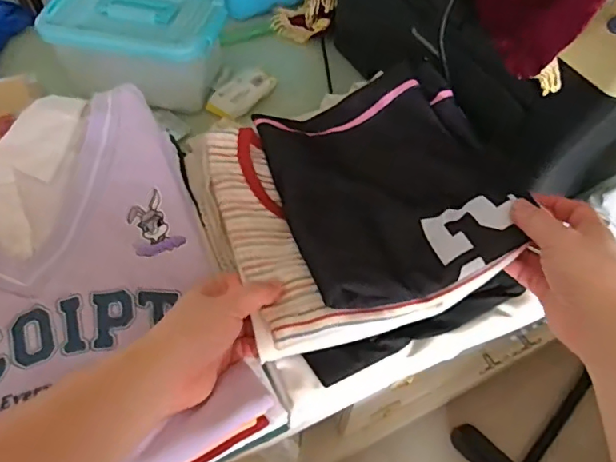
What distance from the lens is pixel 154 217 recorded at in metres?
0.440

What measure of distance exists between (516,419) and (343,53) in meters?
0.625

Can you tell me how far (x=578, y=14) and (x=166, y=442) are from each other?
42.0 cm

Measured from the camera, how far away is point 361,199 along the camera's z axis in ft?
1.559

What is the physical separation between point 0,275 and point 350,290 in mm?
267

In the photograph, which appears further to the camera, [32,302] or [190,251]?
[190,251]

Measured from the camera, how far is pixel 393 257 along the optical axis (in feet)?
1.397

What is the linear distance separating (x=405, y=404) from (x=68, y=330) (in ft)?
1.549

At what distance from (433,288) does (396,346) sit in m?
0.072

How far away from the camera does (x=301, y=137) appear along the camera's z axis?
0.535 meters

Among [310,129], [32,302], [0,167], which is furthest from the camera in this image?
[310,129]

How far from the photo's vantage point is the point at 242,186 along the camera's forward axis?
0.480m

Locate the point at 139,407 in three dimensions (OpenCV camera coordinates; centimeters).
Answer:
(-10.5, 11.0, 32.6)

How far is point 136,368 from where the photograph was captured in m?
0.327

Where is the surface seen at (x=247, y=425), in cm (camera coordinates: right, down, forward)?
(-4.5, 14.4, 38.8)

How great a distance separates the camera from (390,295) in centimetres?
40.4

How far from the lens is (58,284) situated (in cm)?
40.1

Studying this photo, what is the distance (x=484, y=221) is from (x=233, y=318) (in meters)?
0.210

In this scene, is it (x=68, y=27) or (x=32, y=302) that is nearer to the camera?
(x=32, y=302)

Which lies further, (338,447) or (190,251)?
(338,447)

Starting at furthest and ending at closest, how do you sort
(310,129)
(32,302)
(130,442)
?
(310,129) > (32,302) > (130,442)

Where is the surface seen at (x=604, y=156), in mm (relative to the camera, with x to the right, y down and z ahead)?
(297, -75, 509)

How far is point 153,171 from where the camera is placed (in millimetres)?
455
